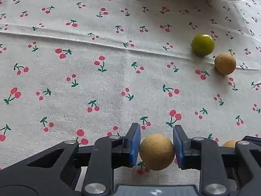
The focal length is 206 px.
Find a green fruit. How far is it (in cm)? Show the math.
Position in the image: (202, 45)
Edge pixels: (201, 57), (203, 34)
Size in pixels = sqrt((203 - 201)^2 + (57 - 34)^2) = 23 px
Real size: about 2.7 cm
Depth = focal length * real size / size in pixels = 206 * 2.7 / 23 = 24.2 cm
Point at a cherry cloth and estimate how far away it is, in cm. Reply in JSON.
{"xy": [79, 58], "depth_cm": 19.4}
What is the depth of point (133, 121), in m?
0.176
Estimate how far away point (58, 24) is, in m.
0.208
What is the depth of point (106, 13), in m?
0.237
